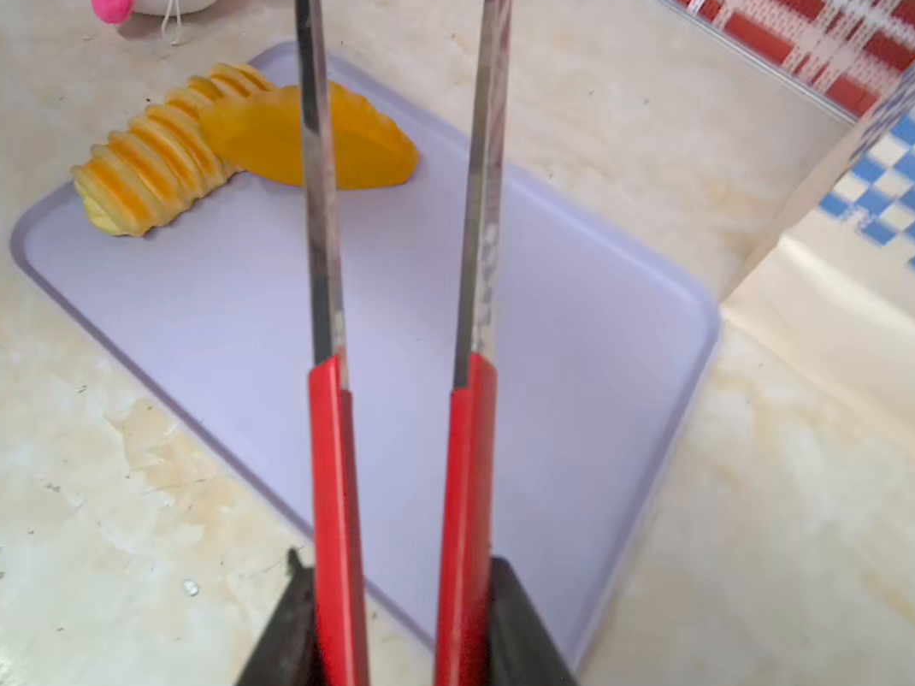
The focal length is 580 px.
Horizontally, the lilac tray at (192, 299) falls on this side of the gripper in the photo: left
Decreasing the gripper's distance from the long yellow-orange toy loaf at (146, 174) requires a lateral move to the left.
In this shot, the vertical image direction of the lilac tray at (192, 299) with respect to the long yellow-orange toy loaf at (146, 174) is down.
